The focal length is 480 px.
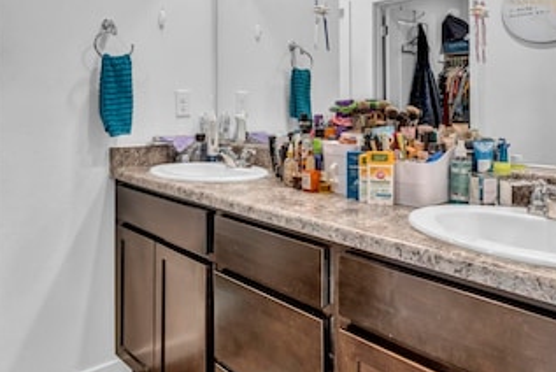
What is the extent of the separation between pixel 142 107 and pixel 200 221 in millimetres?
782

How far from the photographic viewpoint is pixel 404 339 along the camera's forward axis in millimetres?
1030

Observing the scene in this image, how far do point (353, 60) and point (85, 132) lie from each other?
43.4 inches

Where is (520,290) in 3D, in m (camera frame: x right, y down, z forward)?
(0.38, 0.16, 0.85)

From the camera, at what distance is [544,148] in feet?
4.53

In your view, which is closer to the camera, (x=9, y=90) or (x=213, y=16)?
(x=9, y=90)

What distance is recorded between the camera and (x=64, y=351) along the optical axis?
6.32 ft

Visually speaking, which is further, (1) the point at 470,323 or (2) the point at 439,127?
(2) the point at 439,127

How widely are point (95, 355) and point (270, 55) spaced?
148cm

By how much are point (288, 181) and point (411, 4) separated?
720 mm

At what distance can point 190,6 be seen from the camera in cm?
214

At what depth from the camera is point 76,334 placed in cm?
196

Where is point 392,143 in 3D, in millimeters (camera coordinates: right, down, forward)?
(324, -135, 1448)

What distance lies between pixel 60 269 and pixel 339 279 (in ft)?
4.12

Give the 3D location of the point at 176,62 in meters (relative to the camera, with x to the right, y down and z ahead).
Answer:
(-0.48, -0.58, 2.13)

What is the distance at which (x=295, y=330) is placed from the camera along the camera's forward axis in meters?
1.24

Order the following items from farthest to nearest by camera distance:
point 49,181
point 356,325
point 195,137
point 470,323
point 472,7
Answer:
point 195,137 > point 49,181 > point 472,7 > point 356,325 > point 470,323

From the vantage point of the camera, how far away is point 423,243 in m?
1.00

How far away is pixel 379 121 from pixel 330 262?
0.66m

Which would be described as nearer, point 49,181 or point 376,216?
point 376,216

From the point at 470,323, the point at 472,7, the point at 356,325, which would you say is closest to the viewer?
the point at 470,323

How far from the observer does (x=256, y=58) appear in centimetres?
212

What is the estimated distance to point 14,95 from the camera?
5.43 feet
